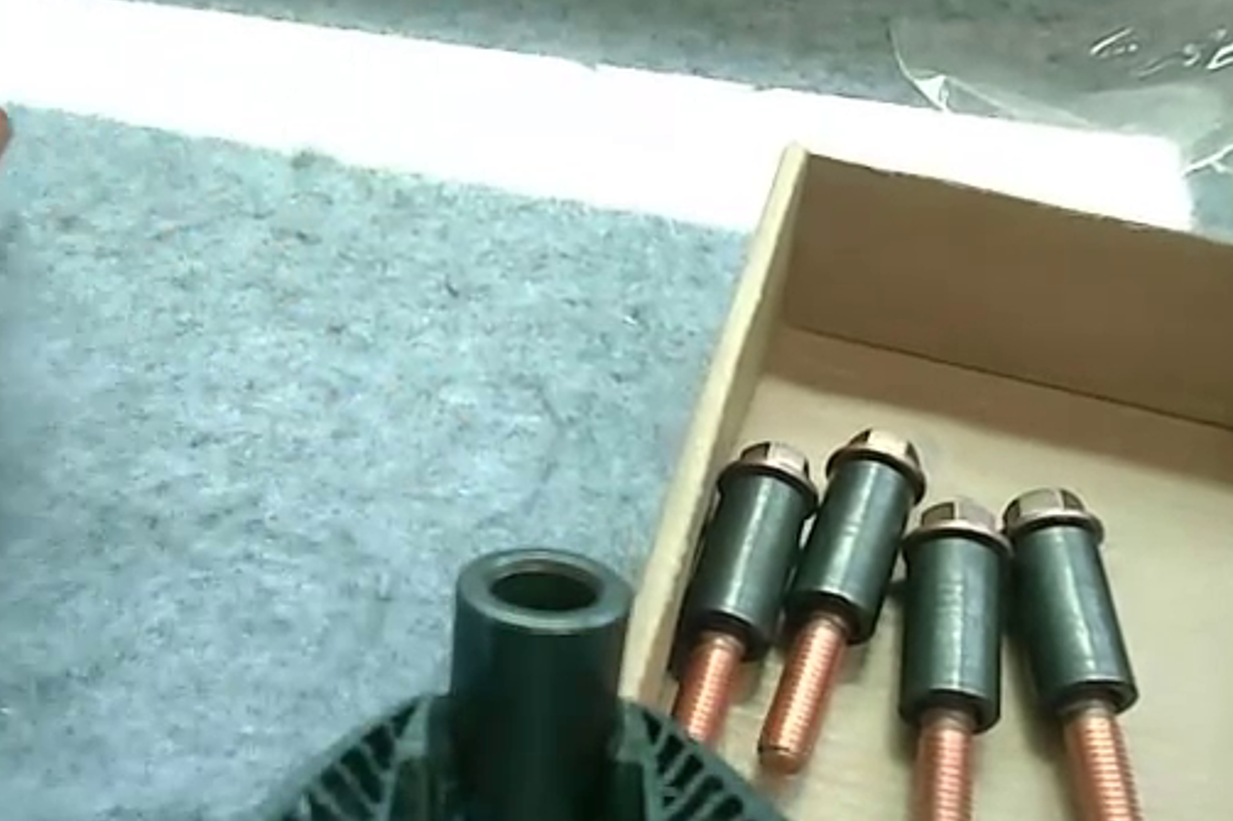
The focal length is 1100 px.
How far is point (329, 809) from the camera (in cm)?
10.1
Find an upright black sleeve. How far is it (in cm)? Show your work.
Position in the image: (535, 643)
Endpoints: (449, 717), (613, 734)
Size in pixels = sqrt((613 - 449)**2 + (734 - 717)**2) = 165 px
Actual size ~ 1.7 cm
Depth = focal length * actual size / size in pixels = 1100 * 1.7 / 165 = 11.3 cm
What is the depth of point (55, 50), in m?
0.33
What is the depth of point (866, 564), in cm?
21.1
